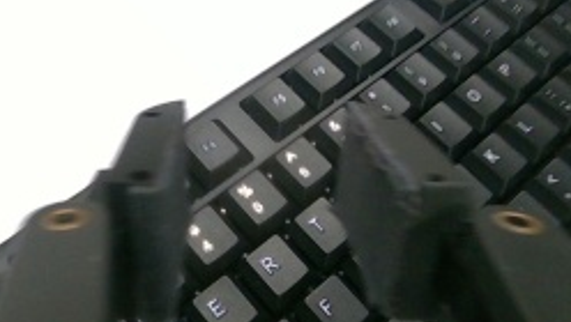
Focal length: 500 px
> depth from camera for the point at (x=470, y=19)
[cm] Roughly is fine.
Estimated at 20 cm.
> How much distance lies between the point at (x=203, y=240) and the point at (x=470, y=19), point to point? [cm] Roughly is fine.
13 cm or so.
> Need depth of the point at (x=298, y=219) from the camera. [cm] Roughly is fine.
15 cm or so.
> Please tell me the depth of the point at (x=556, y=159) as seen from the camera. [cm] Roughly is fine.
I'd say 17 cm.
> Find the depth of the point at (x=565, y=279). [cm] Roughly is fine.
That's 7 cm.
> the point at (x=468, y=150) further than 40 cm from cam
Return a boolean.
false
